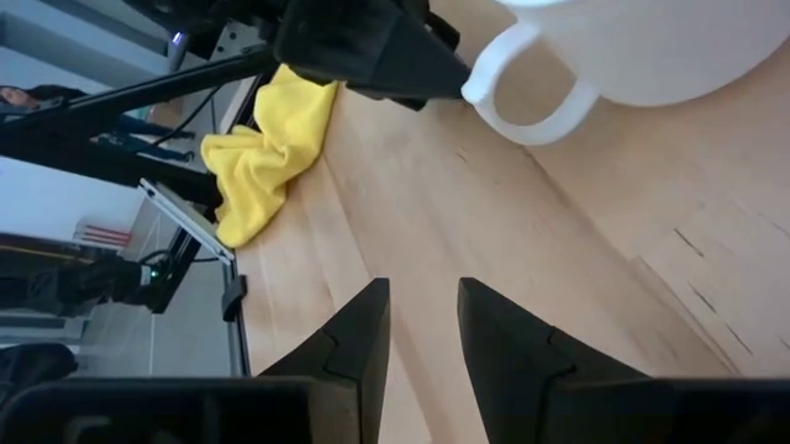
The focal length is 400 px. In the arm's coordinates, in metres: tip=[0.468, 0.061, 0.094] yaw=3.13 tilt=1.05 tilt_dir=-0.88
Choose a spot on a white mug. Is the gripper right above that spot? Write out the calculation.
White mug: at (651, 53)
Spot straight below the gripper: (593, 324)
Offset right in the picture ≈ 0.054 m
Offset up in the picture ≈ 0.079 m
Picture right, in the arm's axes = (cos(yaw), sin(yaw)) = (cos(3.13), sin(3.13)) = (-1.000, 0.012)
Picture up, in the arm's axes = (-sin(yaw), cos(yaw)) = (-0.012, -1.000)
Move = offset right · picture right + offset up · picture up = 0.054 · (-1.000, 0.012) + 0.079 · (-0.012, -1.000) = (-0.055, -0.078) m
New position = tip + move = (0.468, 0.061) + (-0.055, -0.078) = (0.413, -0.017) m
Distance to move = √((-0.055)² + (-0.078)²) = 0.095 m
Lined up (within 0.02 m)? 0.095 ≥ 0.02, so no
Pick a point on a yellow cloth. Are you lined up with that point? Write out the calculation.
Yellow cloth: at (253, 159)
Spot straight below the gripper: (593, 324)
Offset right in the picture ≈ -0.269 m
Offset up in the picture ≈ 0.175 m
Picture right, in the arm's axes = (cos(yaw), sin(yaw)) = (cos(3.13), sin(3.13)) = (-1.000, 0.012)
Picture up, in the arm's axes = (-sin(yaw), cos(yaw)) = (-0.012, -1.000)
Move = offset right · picture right + offset up · picture up = -0.269 · (-1.000, 0.012) + 0.175 · (-0.012, -1.000) = (0.267, -0.178) m
New position = tip + move = (0.468, 0.061) + (0.267, -0.178) = (0.735, -0.117) m
Distance to move = √(0.267² + (-0.178)²) = 0.321 m
Lined up (within 0.02 m)? 0.321 ≥ 0.02, so no
